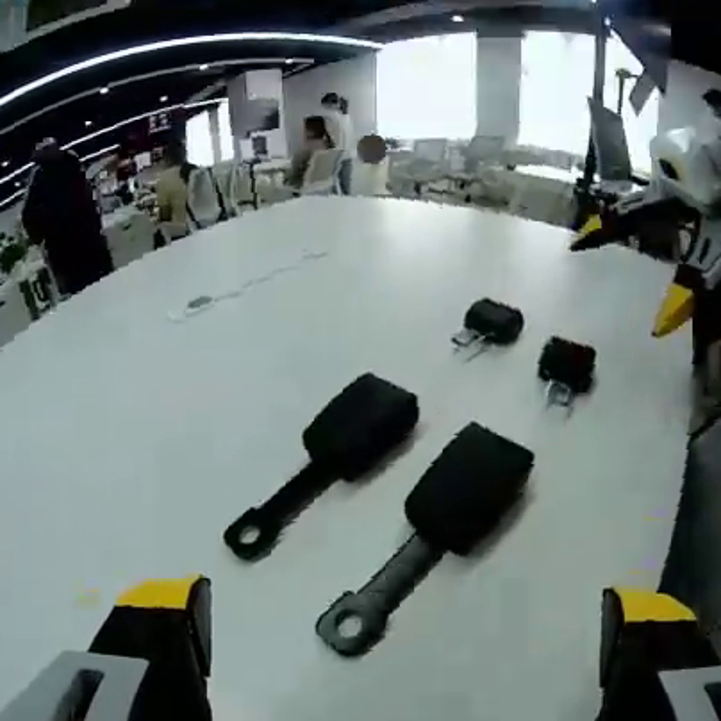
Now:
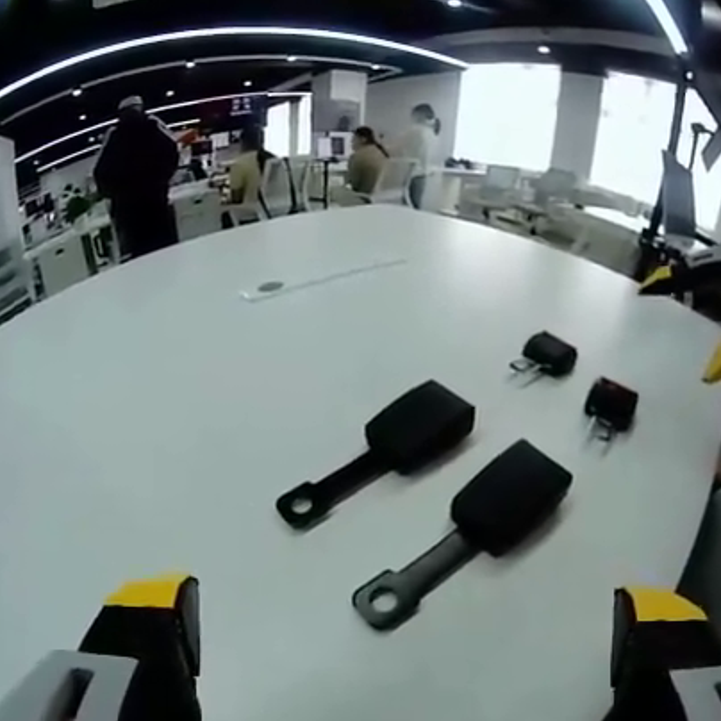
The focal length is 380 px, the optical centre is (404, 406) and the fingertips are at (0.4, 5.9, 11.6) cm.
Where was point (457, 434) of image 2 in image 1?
[402, 428]
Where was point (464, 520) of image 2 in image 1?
[422, 521]
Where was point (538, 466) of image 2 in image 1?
[493, 450]
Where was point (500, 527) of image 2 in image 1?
[462, 523]
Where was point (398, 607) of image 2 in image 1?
[365, 630]
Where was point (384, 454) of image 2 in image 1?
[327, 463]
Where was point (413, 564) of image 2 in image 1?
[373, 580]
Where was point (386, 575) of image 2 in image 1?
[347, 597]
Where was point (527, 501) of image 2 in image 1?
[487, 490]
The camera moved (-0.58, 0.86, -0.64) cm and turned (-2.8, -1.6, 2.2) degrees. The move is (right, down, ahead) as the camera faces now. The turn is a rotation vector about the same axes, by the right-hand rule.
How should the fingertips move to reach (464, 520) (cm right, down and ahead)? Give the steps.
Same point in image 1: (422, 521)
Lens distortion: too large to triangulate
Estimated depth ≈ 21.6 cm
Right of the camera ≈ 3.6 cm
Down from the camera ≈ 6.7 cm
From the fingertips = (right, down, depth) − fingertips = (3.6, 6.7, 21.6) − (0.4, 5.9, 11.6) = (3.2, 0.8, 10.0) cm
Would the fingertips close on that exact spot? no
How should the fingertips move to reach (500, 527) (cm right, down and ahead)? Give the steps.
Same point in image 1: (462, 523)
Lens distortion: too large to triangulate
Estimated depth ≈ 20.5 cm
Right of the camera ≈ 5.5 cm
Down from the camera ≈ 6.9 cm
From the fingertips = (right, down, depth) − fingertips = (5.5, 6.9, 20.5) − (0.4, 5.9, 11.6) = (5.1, 1.0, 8.9) cm
Would the fingertips close on that exact spot? no
